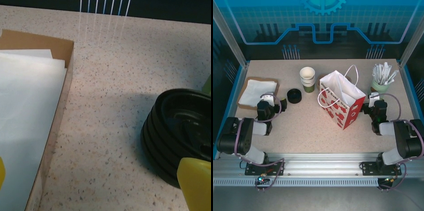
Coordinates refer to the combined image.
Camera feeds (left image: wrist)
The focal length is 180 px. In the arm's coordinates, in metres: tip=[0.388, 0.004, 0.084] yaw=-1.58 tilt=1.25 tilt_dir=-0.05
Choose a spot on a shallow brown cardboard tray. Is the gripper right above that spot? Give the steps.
Shallow brown cardboard tray: pixel (11, 38)
Where the gripper would land: (80, 204)
Error right in the image ≈ -0.096 m
Error up in the image ≈ 0.165 m
Image right, in the arm's axes = (cos(yaw), sin(yaw)) = (cos(-1.58), sin(-1.58)) = (-0.009, -1.000)
Image up, in the arm's axes = (-sin(yaw), cos(yaw)) = (1.000, -0.009)
Move = error right · image right + error up · image up = -0.096 · (-0.009, -1.000) + 0.165 · (1.000, -0.009) = (0.166, 0.095) m
Target = tip + move = (0.388, 0.004) + (0.166, 0.095) = (0.554, 0.099) m
Length of the move = √(0.166² + 0.095²) = 0.191 m
Lined up (within 0.02 m)? 0.191 ≥ 0.02, so no
